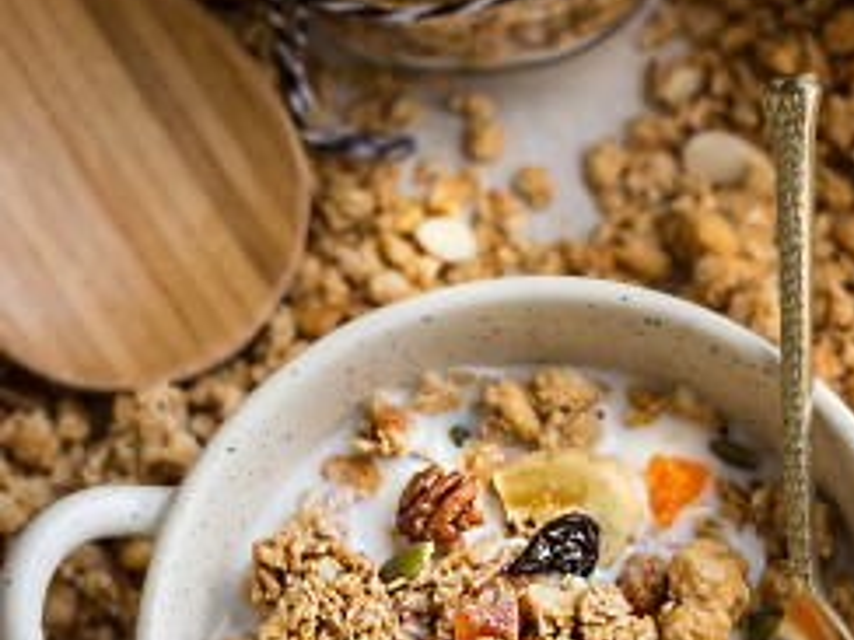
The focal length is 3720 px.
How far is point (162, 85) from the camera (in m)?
0.739
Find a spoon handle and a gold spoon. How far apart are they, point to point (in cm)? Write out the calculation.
Spoon handle: at (796, 302), depth: about 66.1 cm
Gold spoon: at (810, 624), depth: about 68.1 cm
Offset across the image: about 5.8 cm
Depth offset = 68.1 - 66.1 = 2.0 cm
Distance = sqrt(offset across the image^2 + depth offset^2) = sqrt(5.8^2 + 2.0^2) = 6.1 cm
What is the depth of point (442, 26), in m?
0.732
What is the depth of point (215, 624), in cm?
69.4
